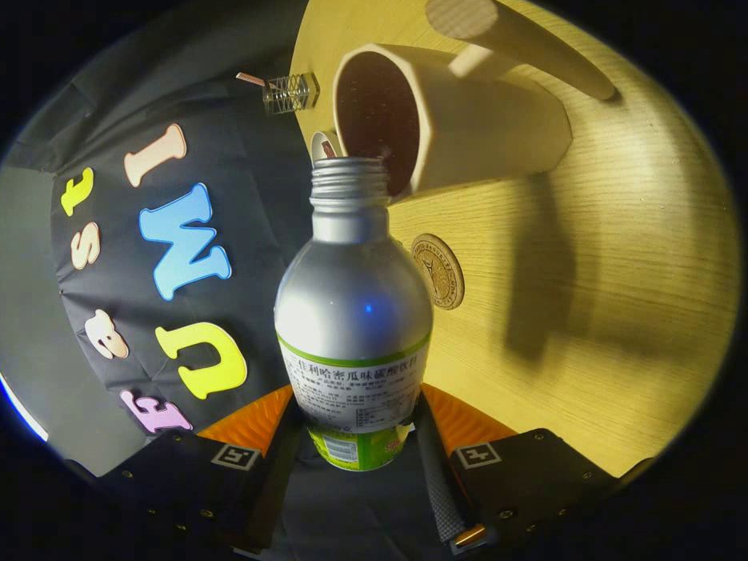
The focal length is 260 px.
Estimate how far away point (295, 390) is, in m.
0.105
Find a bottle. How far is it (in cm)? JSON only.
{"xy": [354, 311], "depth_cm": 7.8}
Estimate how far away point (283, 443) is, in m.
0.087
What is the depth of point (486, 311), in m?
0.244
